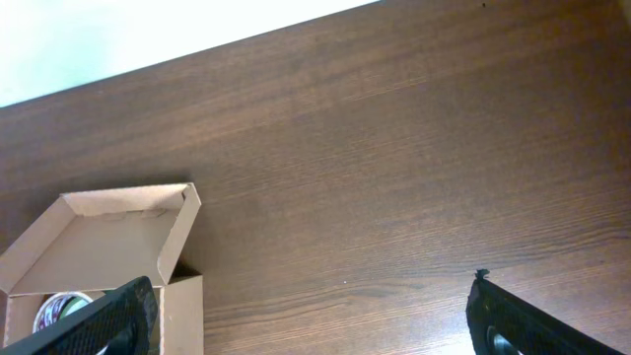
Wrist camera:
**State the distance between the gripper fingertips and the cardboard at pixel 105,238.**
~43.0 cm

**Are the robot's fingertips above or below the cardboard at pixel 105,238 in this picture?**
below

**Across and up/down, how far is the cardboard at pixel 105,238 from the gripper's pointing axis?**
left by 27.7 cm, down by 17.9 cm

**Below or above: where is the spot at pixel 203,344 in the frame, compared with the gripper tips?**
below

